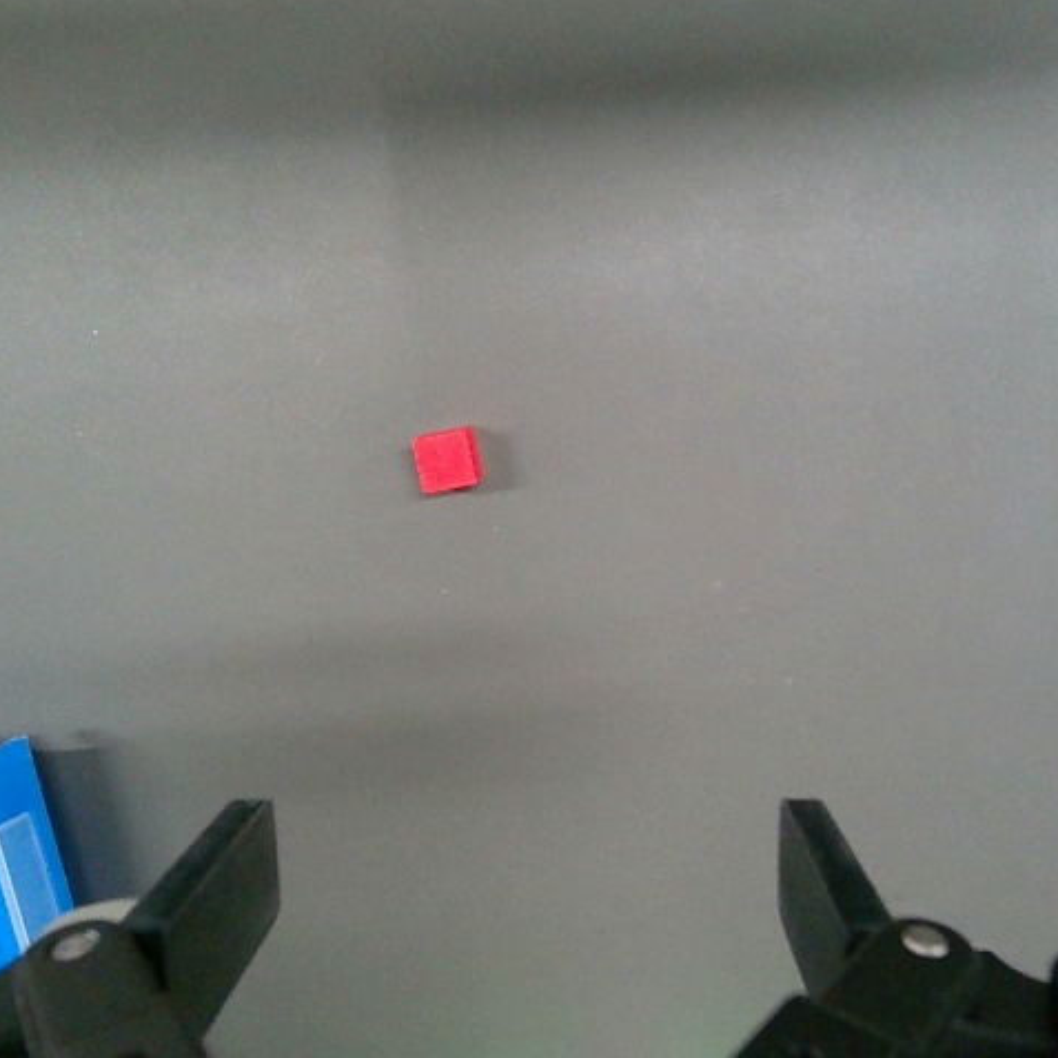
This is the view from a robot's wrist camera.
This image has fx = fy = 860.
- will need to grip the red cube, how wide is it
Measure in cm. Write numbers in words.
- four centimetres
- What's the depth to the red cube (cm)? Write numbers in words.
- fifty-seven centimetres
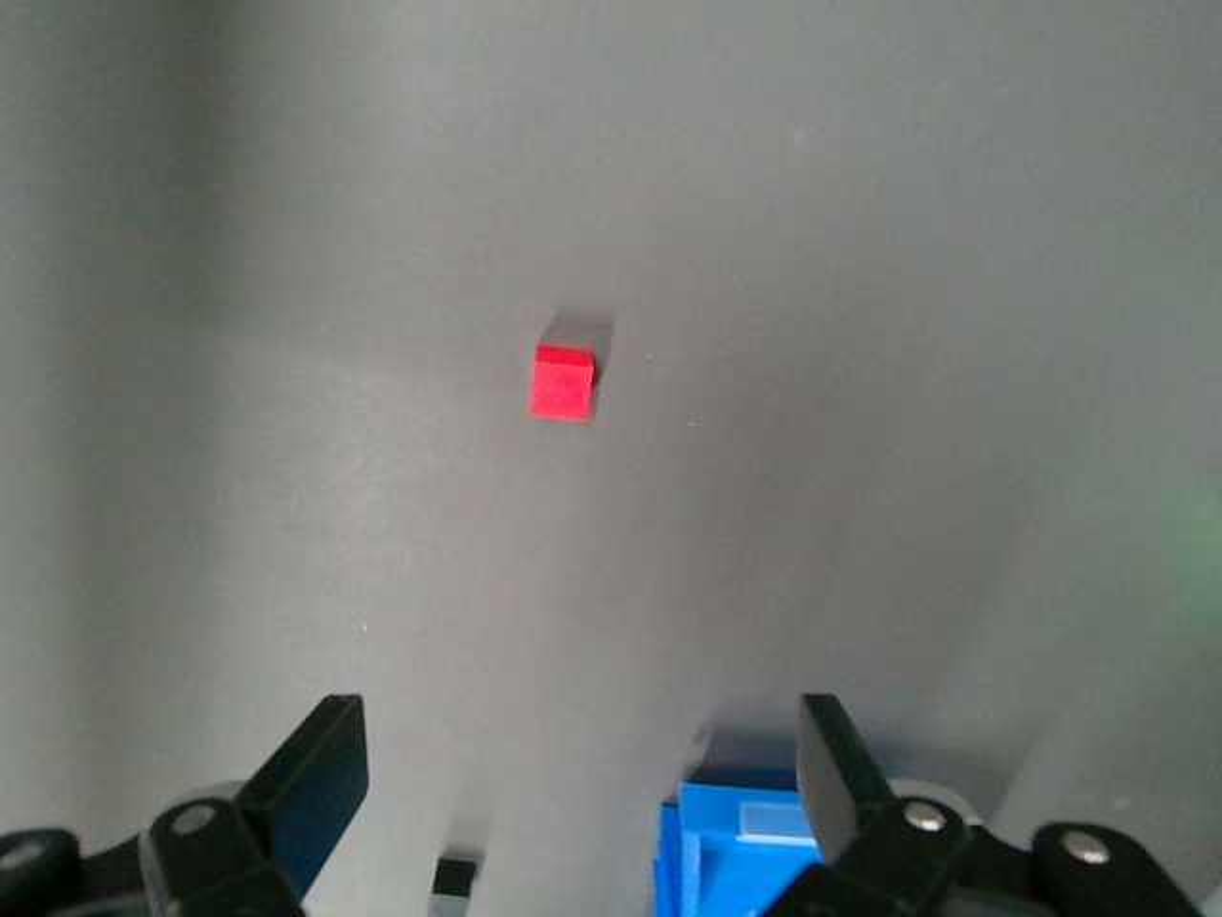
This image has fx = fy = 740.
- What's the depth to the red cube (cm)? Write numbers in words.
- forty-six centimetres
